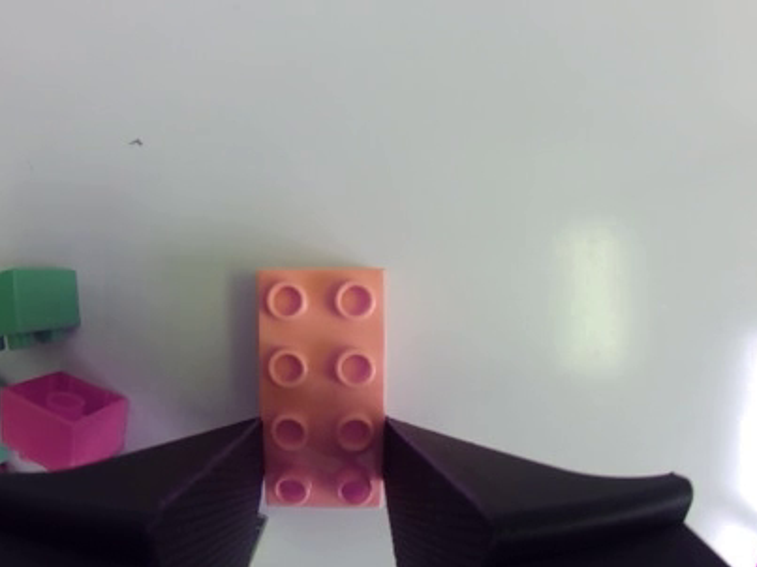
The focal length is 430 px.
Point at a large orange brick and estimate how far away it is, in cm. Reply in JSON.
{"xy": [322, 367], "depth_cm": 10.7}
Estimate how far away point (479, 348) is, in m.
0.120
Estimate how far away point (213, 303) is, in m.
0.123
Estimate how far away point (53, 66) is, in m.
0.121
